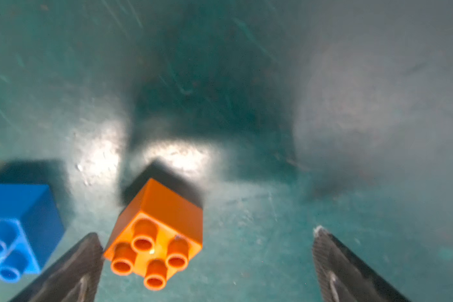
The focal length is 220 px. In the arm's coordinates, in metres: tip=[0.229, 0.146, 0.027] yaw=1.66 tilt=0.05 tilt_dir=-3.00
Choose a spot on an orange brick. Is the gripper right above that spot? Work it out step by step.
Orange brick: pixel (156, 238)
Spot straight below the gripper: (200, 248)
Offset right in the picture ≈ -0.018 m
Offset up in the picture ≈ 0.012 m
Picture right, in the arm's axes = (cos(yaw), sin(yaw)) = (cos(1.66), sin(1.66)) = (-0.089, 0.996)
Picture up, in the arm's axes = (-sin(yaw), cos(yaw)) = (-0.996, -0.089)
Move = offset right × picture right + offset up × picture up = -0.018 × (-0.089, 0.996) + 0.012 × (-0.996, -0.089) = (-0.010, -0.019) m
New position = tip + move = (0.229, 0.146) + (-0.010, -0.019) = (0.219, 0.127) m
Distance to move = √((-0.010)² + (-0.019)²) = 0.021 m
Lined up (within 0.02 m)? 0.021 ≥ 0.02, so no
